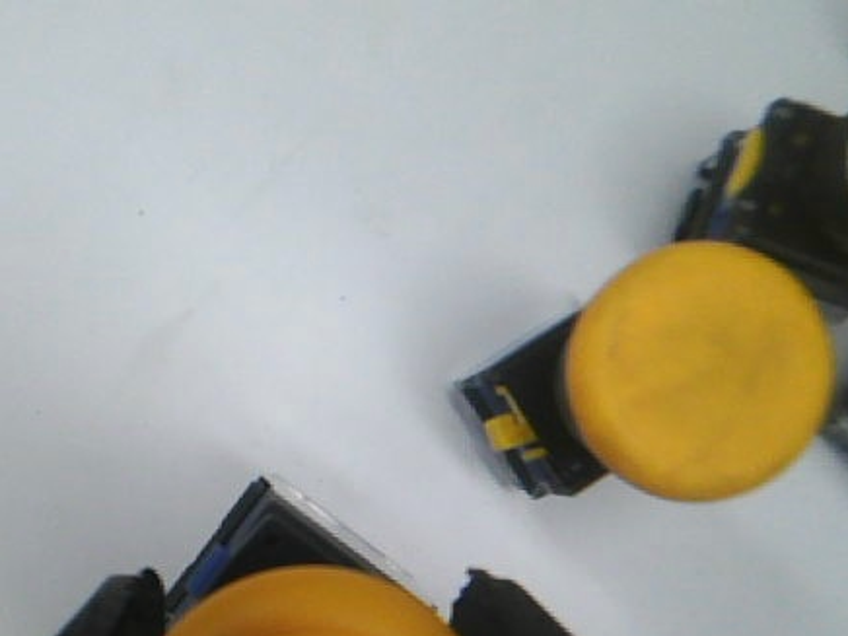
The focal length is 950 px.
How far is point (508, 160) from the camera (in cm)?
21.4
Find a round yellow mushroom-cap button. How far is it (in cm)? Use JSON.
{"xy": [699, 351], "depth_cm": 13.7}
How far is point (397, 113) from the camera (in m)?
0.213
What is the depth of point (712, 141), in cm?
21.7
